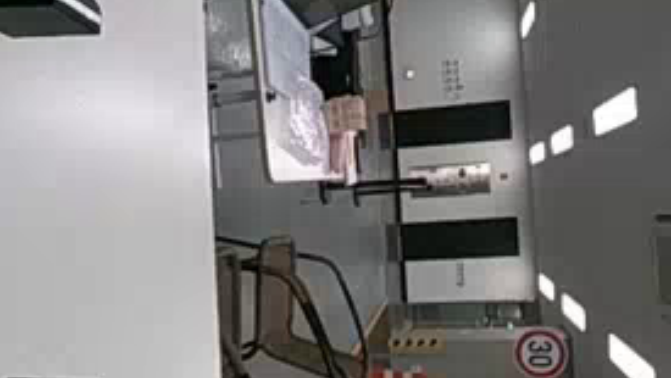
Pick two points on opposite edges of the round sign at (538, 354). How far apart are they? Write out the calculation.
Physical size ~ 43.4 cm
Edge pixels: (516, 354), (567, 354)
Apparent size = 567 - 516 = 51 px
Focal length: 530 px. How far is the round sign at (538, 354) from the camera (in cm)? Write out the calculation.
Depth = focal length * physical size / apparent size = 530 * 43.4 / 51 = 451.0 cm
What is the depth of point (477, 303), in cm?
913.3
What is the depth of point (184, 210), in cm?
56.1
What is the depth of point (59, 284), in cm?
38.2
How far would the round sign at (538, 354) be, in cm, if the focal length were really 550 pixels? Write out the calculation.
Depth = focal length * physical size / apparent size = 550 * 43.4 / 51 = 468.0 cm
